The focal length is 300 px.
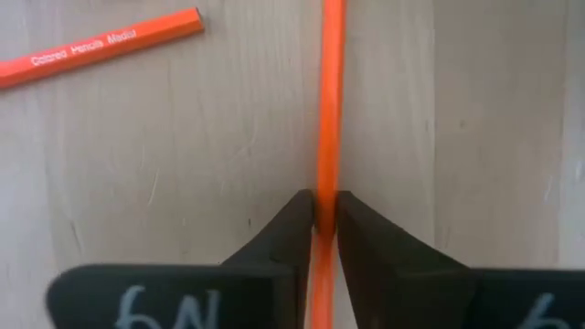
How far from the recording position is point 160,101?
8.2 centimetres

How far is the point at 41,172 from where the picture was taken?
3.31 inches

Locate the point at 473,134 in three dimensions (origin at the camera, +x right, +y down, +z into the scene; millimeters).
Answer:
(50, -8, 82)

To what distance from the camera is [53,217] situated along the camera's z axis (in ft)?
0.282

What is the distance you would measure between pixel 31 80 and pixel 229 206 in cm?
6.5

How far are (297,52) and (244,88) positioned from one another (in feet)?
0.057

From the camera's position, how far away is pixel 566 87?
80 millimetres

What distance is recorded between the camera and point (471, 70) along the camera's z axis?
0.080m

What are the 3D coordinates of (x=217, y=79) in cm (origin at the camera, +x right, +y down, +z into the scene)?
(-2.1, -2.3, 8.1)

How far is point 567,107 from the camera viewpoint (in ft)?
0.265

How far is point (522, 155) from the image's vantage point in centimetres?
8.2

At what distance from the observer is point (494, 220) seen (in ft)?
0.278

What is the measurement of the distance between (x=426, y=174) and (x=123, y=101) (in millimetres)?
87

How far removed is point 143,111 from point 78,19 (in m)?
0.028

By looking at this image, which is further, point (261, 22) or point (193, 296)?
point (261, 22)

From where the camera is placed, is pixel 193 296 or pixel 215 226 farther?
pixel 215 226
